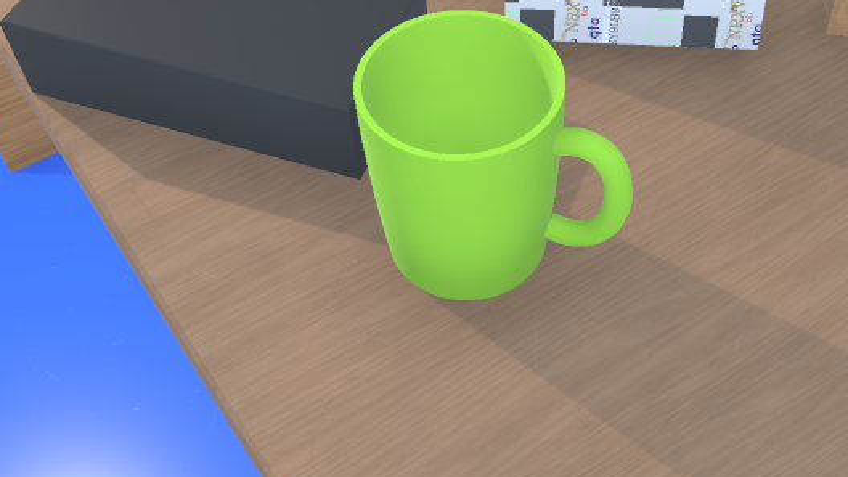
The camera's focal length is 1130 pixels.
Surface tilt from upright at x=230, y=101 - 0°
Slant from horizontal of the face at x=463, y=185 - 89°
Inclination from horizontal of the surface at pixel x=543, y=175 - 88°
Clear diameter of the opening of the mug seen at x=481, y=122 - 7 cm
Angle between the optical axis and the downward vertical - 38°
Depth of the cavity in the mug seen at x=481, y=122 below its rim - 8 cm
